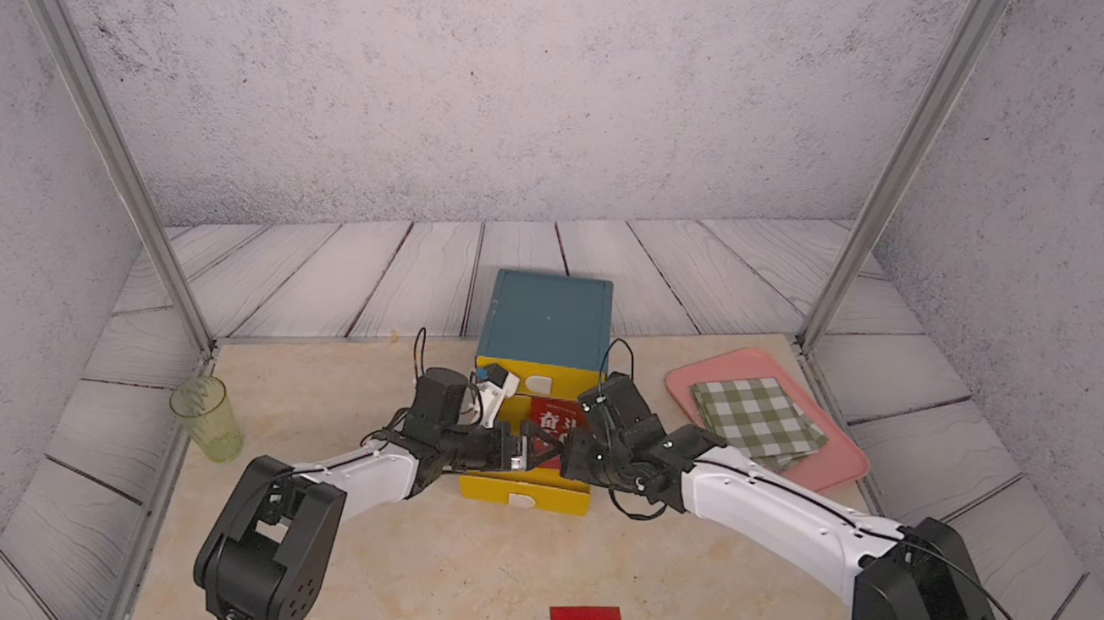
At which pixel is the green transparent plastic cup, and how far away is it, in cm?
(221, 441), 103.6 cm
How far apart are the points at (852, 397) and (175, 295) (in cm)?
126.3
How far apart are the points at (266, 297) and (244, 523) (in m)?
0.74
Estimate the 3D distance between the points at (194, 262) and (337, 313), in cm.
26.4
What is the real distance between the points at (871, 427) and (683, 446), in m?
0.67
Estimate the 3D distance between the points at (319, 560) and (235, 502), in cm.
8.8
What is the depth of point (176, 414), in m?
0.95
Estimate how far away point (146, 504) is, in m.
1.06
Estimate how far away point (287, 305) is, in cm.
121.0
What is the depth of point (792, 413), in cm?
110.1
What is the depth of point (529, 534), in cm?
97.3
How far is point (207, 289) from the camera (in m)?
1.18
